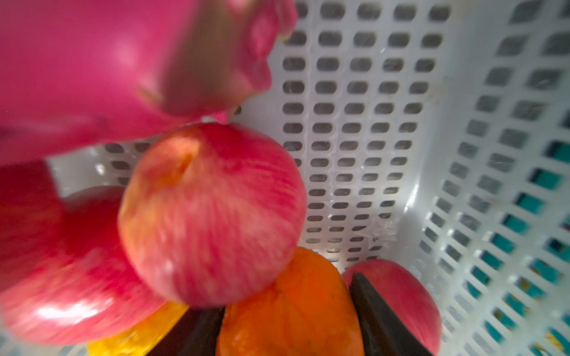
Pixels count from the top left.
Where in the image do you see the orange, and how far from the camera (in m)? 293,308, 0.07 m
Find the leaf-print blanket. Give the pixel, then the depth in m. Can't see any leaf-print blanket
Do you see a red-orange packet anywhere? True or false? False
